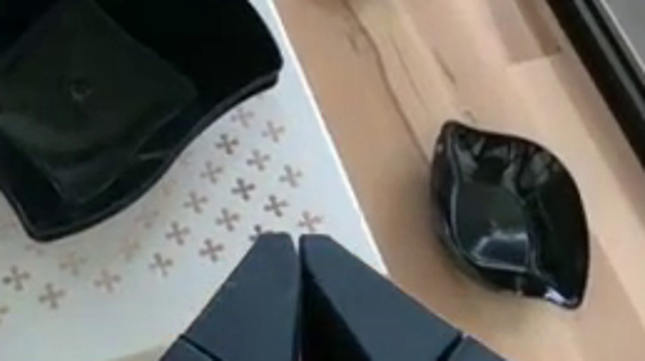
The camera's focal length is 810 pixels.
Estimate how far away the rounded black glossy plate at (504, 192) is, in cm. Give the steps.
True size ≈ 8.4 cm
Edges: (431, 194), (588, 233)
Apparent size = √((588 - 431)² + (233 - 194)²) = 162 px
Distance = focal length · true size / apparent size = 810 · 8.4 / 162 = 42.0 cm
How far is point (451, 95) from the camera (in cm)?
47.0
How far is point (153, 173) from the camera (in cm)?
21.1
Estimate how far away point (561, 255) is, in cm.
41.0
